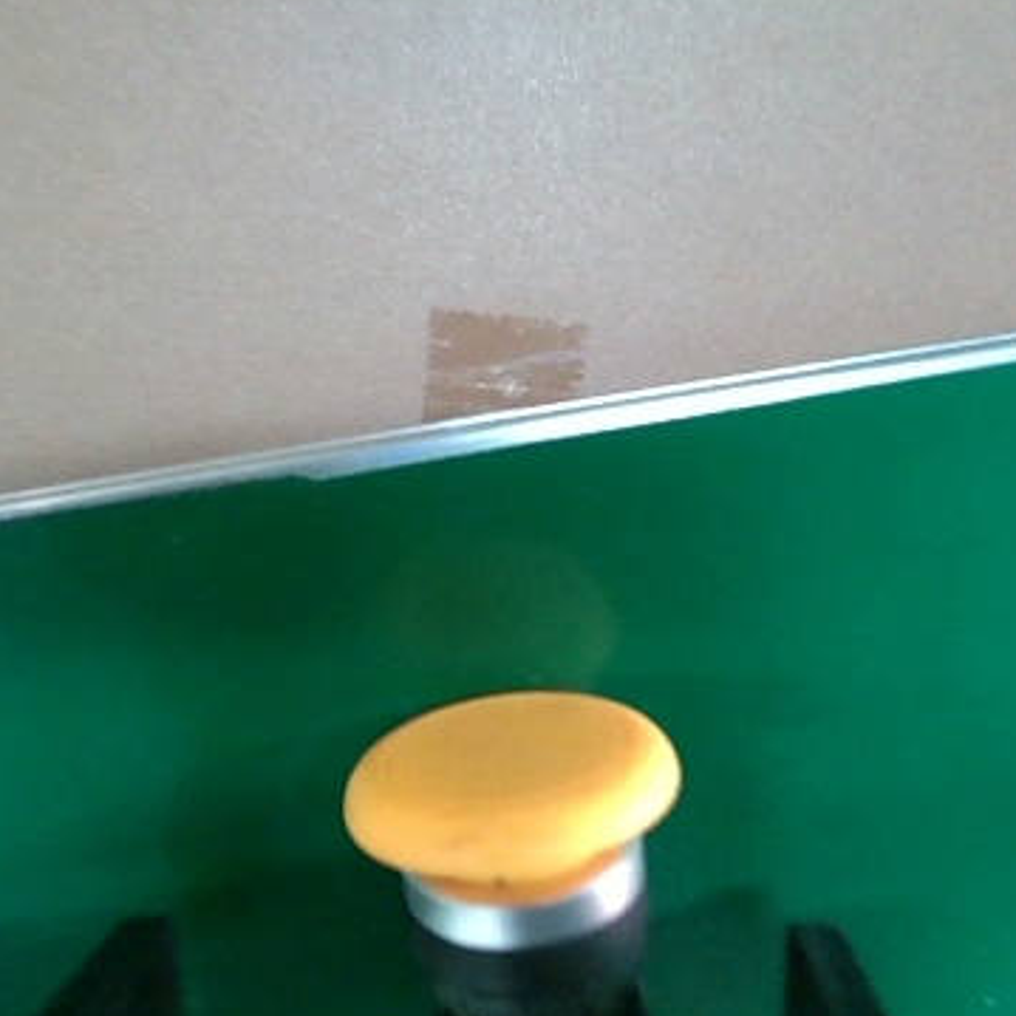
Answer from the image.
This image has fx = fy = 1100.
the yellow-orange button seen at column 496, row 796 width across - 39 millimeters
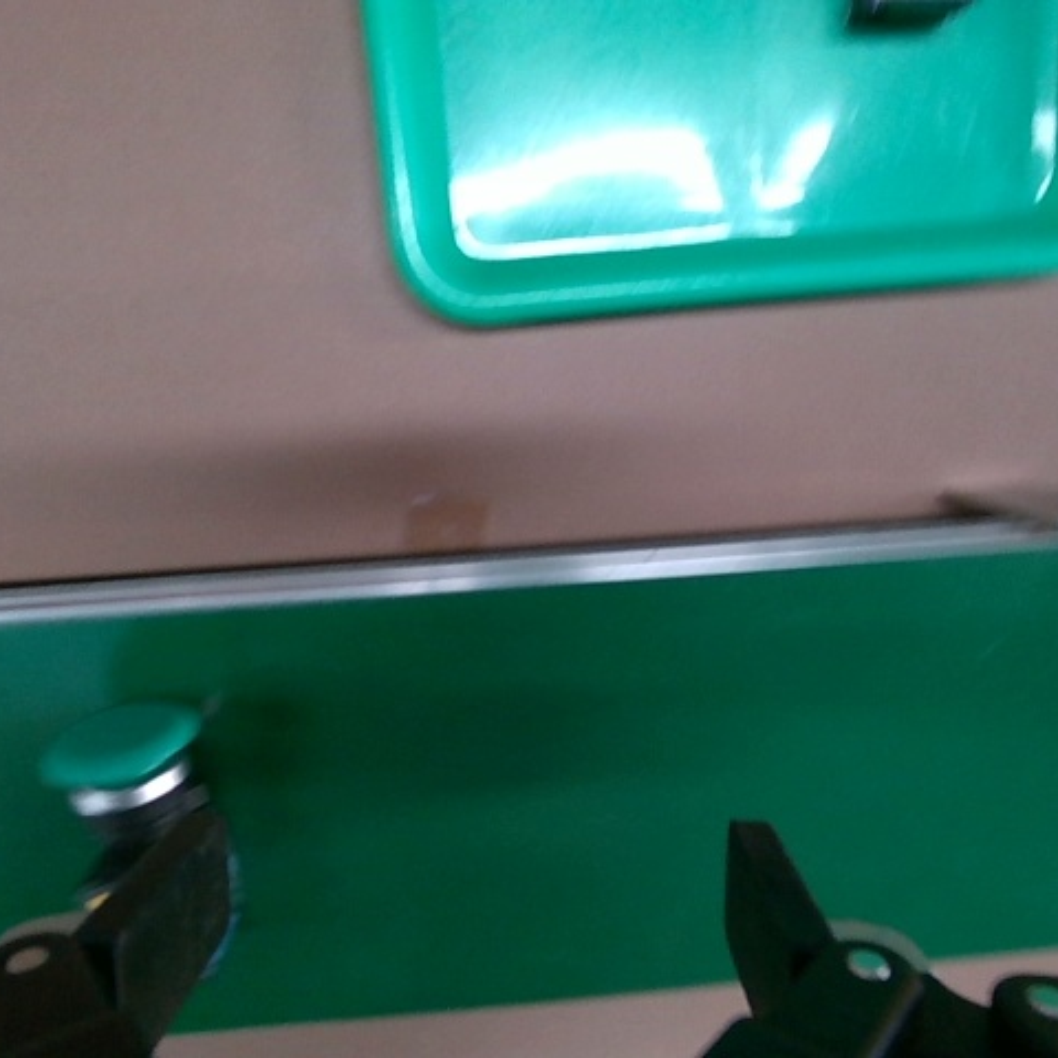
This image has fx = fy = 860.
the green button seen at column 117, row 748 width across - 39 millimeters
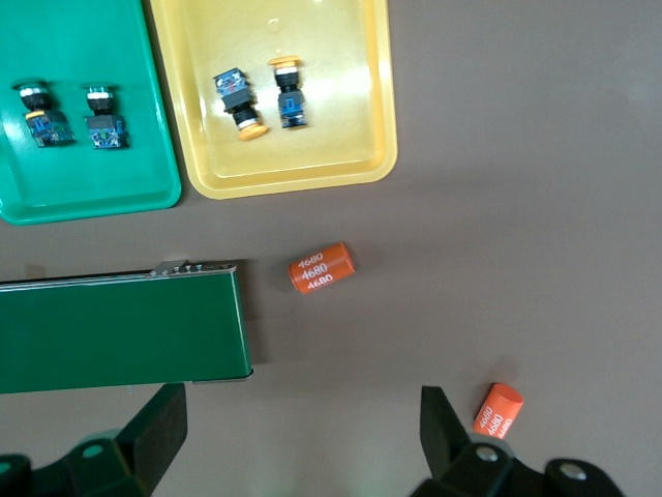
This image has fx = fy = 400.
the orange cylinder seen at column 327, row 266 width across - 44 millimeters
